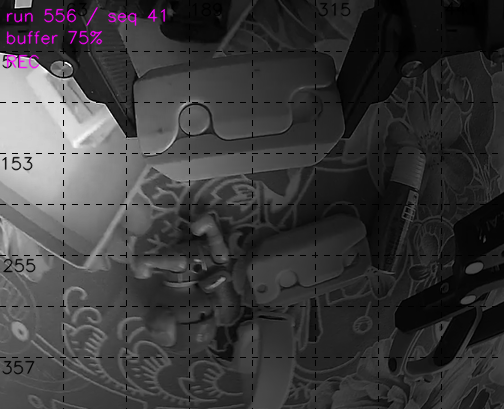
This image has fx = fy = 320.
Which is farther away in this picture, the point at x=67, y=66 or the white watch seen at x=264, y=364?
The white watch seen at x=264, y=364 is deeper.
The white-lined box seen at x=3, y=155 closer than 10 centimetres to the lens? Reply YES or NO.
NO
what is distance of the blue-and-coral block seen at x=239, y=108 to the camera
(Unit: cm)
About 9.9 centimetres from the camera.
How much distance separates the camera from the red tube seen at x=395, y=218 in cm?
I'd estimate 17.1 centimetres.
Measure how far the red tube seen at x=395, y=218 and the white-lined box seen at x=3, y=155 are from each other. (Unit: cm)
About 24.4 centimetres apart.
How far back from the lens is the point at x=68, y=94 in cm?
Depth: 13.4 centimetres.
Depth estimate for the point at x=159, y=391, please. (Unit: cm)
The depth is 18.9 centimetres.
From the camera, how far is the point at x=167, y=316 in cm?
It's 15.0 centimetres away.
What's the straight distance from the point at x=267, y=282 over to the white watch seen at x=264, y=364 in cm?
It comes to 4.5 centimetres.
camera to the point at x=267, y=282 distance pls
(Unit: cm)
It's roughly 17.0 centimetres from the lens.
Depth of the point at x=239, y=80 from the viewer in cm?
Estimated at 9.8 centimetres.
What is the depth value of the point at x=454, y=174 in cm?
Maybe 18.8 centimetres.
